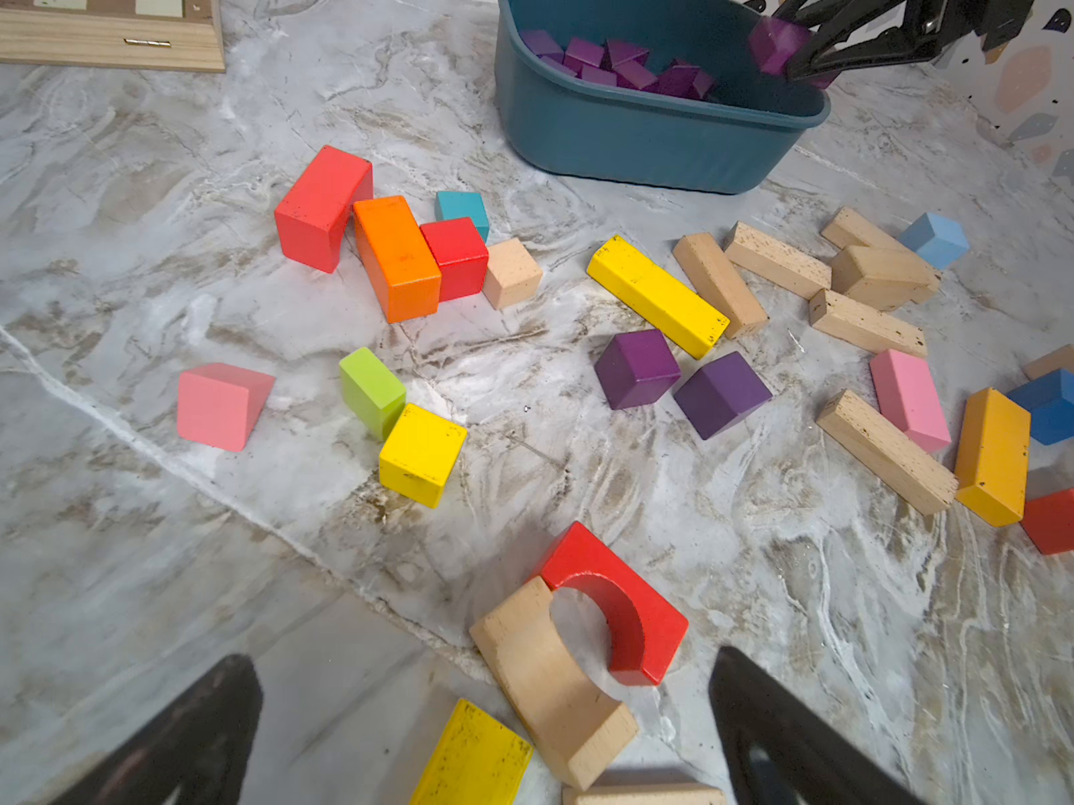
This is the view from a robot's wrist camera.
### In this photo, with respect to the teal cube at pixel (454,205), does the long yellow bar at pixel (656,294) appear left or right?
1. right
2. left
1

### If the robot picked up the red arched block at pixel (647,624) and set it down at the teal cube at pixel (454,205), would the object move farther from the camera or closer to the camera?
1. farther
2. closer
1

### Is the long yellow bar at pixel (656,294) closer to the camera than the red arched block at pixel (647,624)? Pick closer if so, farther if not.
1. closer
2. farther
2

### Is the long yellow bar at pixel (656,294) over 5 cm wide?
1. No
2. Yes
1

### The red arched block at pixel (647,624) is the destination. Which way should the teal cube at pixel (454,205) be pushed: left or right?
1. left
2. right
2

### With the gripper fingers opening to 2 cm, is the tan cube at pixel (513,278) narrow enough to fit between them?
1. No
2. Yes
1

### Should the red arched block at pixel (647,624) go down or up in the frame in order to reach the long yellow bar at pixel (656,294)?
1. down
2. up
2

